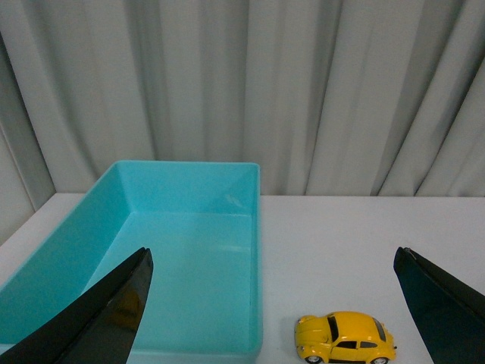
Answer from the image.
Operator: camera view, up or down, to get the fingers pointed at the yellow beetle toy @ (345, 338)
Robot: Judging by the wrist camera, the tool tip reaches alignment with the yellow beetle toy @ (345, 338) by moving down.
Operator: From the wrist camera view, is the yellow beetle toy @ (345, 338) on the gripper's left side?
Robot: No.
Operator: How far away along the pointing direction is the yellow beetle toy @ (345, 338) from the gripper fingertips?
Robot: Ignoring sideways offset, the yellow beetle toy @ (345, 338) is ahead of the fingertips along the gripper's pointing direction by 10.9 cm.
